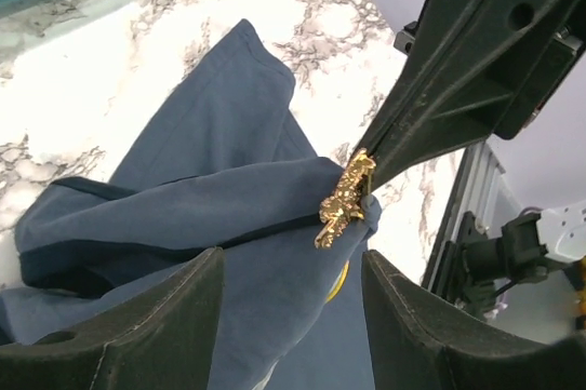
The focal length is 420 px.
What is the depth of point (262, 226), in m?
0.183
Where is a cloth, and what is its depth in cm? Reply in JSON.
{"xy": [234, 175], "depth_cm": 19.0}
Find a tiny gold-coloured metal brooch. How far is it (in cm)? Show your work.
Position in the image: (342, 207)
Endpoints: (317, 247), (374, 162)
Size in pixels = √((374 − 317)² + (247 − 162)²) = 102 px
Physical size ≈ 3.7 cm
Distance = focal length × physical size / size in pixels = 420 × 3.7 / 102 = 15.2 cm
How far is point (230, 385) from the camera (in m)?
0.185
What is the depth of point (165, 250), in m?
0.191
